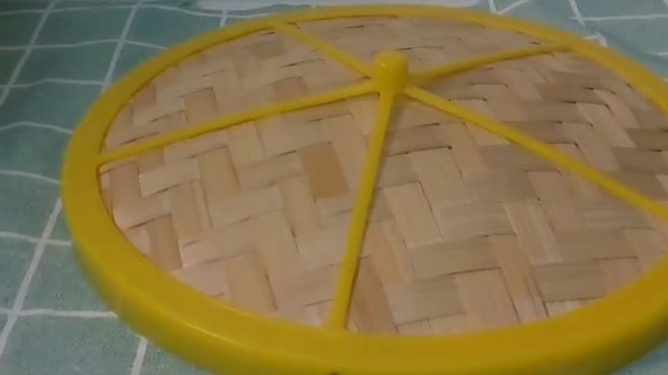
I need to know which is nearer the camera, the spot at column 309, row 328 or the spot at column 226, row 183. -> The spot at column 309, row 328
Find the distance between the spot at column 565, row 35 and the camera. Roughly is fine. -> 50 cm
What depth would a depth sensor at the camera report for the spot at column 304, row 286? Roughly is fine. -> 35 cm
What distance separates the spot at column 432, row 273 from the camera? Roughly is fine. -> 35 cm
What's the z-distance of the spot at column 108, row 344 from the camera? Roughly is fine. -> 35 cm
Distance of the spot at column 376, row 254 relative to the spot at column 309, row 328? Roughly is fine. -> 4 cm
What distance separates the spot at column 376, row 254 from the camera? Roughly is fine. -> 36 cm
